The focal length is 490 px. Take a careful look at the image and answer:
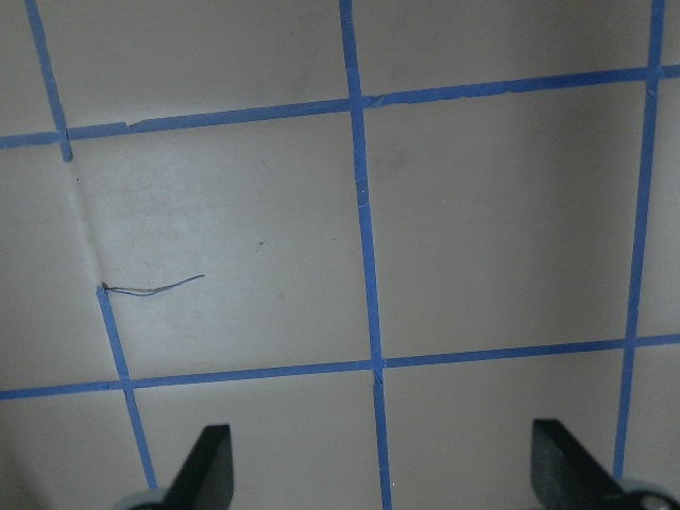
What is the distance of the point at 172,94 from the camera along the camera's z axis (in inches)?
15.77

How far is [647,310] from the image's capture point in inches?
17.94

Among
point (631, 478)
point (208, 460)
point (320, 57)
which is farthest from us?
point (631, 478)

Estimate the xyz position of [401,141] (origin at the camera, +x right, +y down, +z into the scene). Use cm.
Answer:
(4.6, -9.2, 41.1)

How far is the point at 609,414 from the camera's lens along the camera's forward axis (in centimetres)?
49.0

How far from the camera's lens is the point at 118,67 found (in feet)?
1.29

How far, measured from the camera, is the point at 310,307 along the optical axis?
1.499ft

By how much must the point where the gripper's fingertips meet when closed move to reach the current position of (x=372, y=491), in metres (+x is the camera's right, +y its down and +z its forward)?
(0.017, 0.195, 0.362)

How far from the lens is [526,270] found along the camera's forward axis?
1.459ft

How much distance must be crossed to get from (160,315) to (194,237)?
0.09 m

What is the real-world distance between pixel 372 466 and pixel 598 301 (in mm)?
279

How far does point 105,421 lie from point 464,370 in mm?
364

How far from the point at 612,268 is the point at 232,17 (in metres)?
0.39

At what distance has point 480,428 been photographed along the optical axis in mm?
496

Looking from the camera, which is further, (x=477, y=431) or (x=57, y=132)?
(x=477, y=431)

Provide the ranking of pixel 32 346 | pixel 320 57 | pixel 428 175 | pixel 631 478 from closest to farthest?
pixel 320 57 < pixel 428 175 < pixel 32 346 < pixel 631 478

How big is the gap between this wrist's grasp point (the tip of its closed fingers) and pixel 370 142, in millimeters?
294

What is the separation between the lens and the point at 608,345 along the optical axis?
1.531 ft

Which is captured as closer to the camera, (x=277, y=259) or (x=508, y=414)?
(x=277, y=259)

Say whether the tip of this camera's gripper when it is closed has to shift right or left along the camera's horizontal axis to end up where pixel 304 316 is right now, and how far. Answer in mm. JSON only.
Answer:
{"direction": "left", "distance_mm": 50}

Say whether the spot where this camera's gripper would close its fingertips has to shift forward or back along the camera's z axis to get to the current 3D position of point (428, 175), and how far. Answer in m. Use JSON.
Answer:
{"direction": "forward", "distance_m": 0.260}

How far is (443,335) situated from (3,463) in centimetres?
47.9

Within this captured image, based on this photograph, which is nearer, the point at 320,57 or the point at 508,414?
the point at 320,57

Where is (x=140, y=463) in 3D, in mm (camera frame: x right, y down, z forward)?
(-215, 222, 512)

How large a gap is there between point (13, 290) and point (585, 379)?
55.1 centimetres

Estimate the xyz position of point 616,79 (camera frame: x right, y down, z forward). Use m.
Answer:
(0.218, -0.139, 0.394)

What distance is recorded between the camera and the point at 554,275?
446 mm
